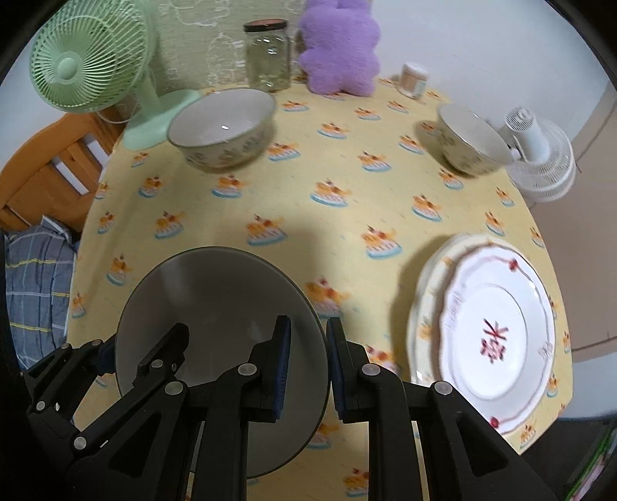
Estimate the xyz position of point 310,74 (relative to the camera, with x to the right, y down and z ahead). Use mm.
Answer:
(6, -324, 311)

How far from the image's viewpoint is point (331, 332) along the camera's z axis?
103 mm

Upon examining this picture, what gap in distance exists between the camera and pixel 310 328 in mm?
108

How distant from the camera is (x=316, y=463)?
0.493 ft

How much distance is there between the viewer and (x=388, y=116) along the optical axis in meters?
0.321

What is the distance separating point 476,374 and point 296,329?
17.4 cm

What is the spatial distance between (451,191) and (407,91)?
0.268 metres

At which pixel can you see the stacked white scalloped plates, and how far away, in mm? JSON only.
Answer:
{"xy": [498, 320], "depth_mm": 174}

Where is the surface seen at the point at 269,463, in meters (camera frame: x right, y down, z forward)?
(-0.017, 0.094, 0.081)

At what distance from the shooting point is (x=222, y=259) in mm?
128

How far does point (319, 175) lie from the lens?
261 mm

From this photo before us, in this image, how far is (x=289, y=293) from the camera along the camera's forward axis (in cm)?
11.6

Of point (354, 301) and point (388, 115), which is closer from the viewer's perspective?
point (354, 301)

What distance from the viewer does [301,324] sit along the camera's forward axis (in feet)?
0.369

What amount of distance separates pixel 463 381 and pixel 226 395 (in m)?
0.192

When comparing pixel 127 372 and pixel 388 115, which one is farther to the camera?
pixel 388 115

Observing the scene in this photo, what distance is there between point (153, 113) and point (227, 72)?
0.575 ft

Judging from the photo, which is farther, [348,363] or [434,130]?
[434,130]
